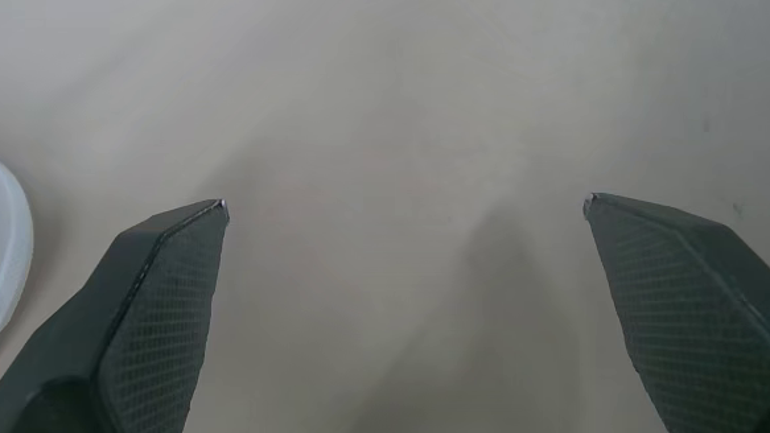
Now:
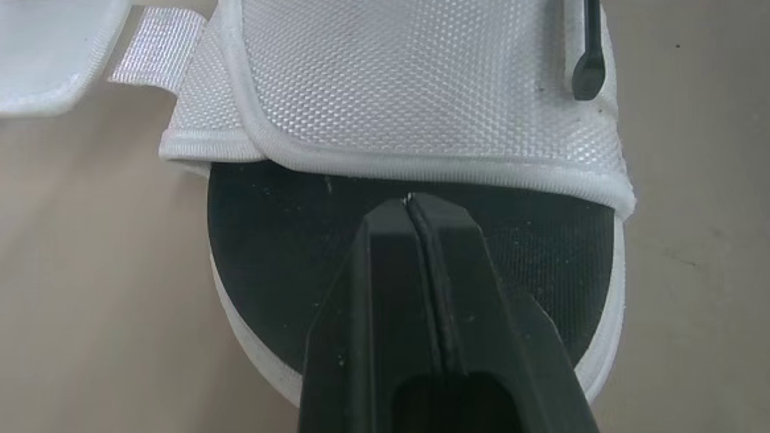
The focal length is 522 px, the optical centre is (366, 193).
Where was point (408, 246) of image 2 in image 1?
on the gripper
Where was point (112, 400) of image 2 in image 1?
out of view
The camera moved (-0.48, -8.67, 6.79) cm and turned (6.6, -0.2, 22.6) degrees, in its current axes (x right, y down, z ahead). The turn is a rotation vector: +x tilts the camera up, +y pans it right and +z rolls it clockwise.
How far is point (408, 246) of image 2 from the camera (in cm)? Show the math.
In image 1: it moves with the camera, so can't triangulate
Estimated depth ≈ 6.9 cm
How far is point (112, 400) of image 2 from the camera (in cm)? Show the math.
In image 1: out of view, so can't triangulate
Estimated depth ≈ 14.6 cm
